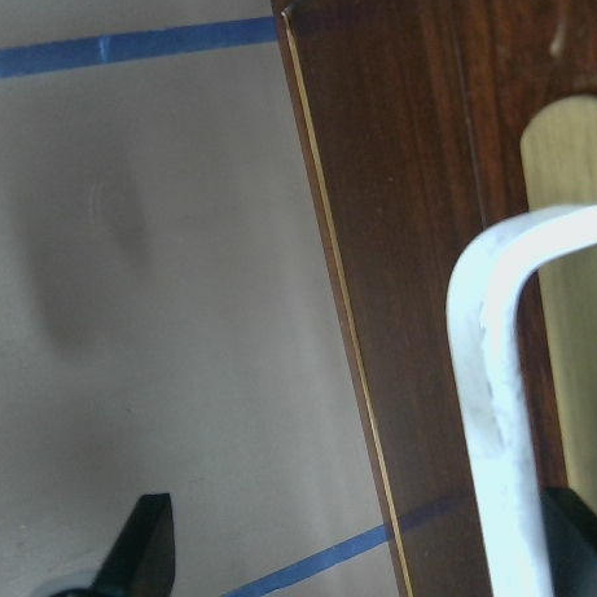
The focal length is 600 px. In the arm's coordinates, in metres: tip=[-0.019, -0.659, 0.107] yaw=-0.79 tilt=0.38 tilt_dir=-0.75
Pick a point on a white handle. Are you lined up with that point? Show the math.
White handle: pixel (490, 365)
Where the gripper would land: (243, 398)
Gap right in the image ≈ 0.007 m
Gap up in the image ≈ 0.047 m
Image right, in the arm's axes = (cos(yaw), sin(yaw)) = (cos(-0.79), sin(-0.79)) = (0.704, -0.710)
Image up, in the arm's axes = (-sin(yaw), cos(yaw)) = (0.710, 0.704)
Move = gap right × image right + gap up × image up = 0.007 × (0.704, -0.710) + 0.047 × (0.710, 0.704) = (0.038, 0.028) m
New position = tip + move = (-0.019, -0.659) + (0.038, 0.028) = (0.019, -0.631) m
Length of the move = √(0.038² + 0.028²) = 0.047 m
Lined up (within 0.02 m)? 0.047 ≥ 0.02, so no
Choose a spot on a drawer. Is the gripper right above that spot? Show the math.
Drawer: pixel (431, 170)
Where the gripper would land: (243, 398)
Gap right in the image ≈ 0.032 m
Gap up in the image ≈ 0.089 m
Image right, in the arm's axes = (cos(yaw), sin(yaw)) = (cos(-0.79), sin(-0.79)) = (0.704, -0.710)
Image up, in the arm's axes = (-sin(yaw), cos(yaw)) = (0.710, 0.704)
Move = gap right × image right + gap up × image up = 0.032 × (0.704, -0.710) + 0.089 × (0.710, 0.704) = (0.086, 0.040) m
New position = tip + move = (-0.019, -0.659) + (0.086, 0.040) = (0.067, -0.619) m
Length of the move = √(0.086² + 0.040²) = 0.095 m
Lined up (within 0.02 m)? 0.095 ≥ 0.02, so no
